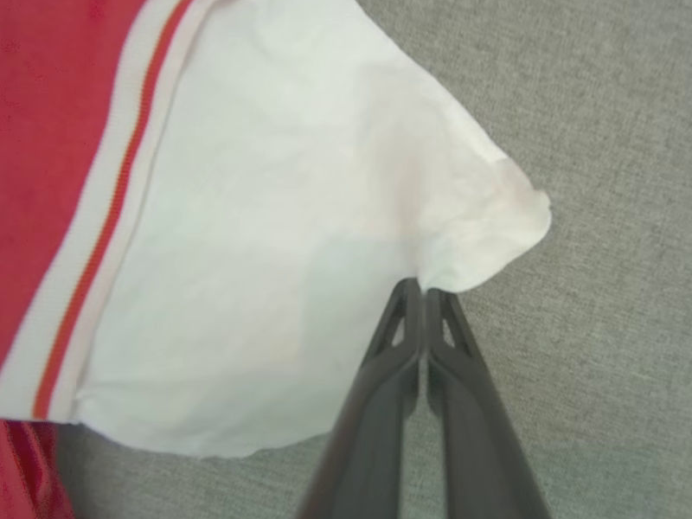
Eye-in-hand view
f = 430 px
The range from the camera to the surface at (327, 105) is 0.127 m.
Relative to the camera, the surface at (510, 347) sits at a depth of 0.121 m.
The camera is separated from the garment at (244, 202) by 0.131 m.
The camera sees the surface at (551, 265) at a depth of 0.119 m.
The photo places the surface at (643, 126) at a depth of 0.117 m.
